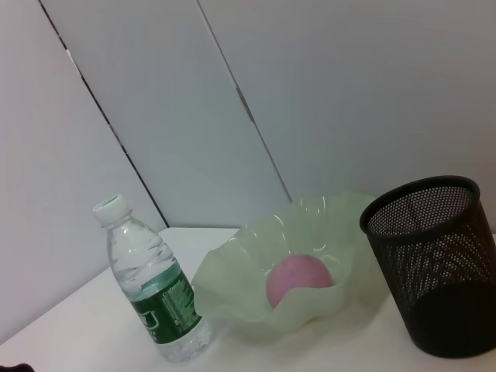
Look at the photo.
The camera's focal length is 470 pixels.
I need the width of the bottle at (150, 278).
5.7 centimeters
